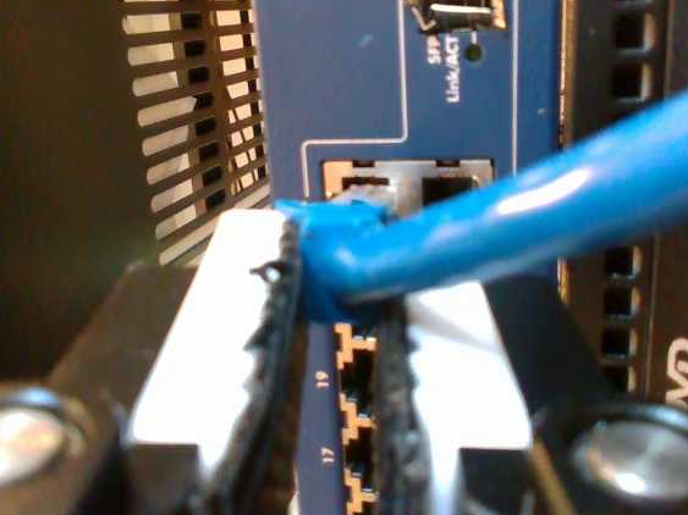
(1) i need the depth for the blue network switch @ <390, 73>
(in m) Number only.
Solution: 0.102
